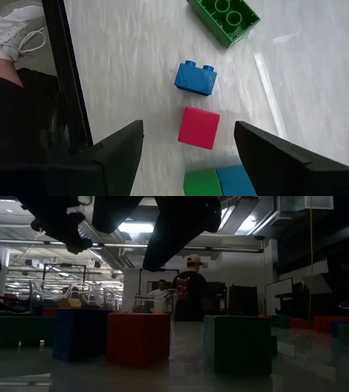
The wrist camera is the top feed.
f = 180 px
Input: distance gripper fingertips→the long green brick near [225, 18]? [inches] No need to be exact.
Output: ~4 inches
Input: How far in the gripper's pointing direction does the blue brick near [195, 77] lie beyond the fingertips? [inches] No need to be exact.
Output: ~2 inches
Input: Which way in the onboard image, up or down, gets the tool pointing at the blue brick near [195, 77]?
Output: up
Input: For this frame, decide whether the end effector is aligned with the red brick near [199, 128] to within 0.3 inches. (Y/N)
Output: N
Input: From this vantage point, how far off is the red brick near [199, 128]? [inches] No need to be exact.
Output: ~6 inches
